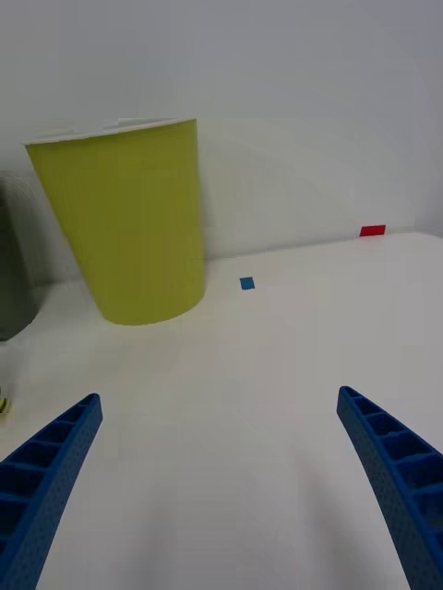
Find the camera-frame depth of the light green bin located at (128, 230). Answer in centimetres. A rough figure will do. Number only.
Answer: 40
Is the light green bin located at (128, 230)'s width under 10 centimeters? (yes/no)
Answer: no
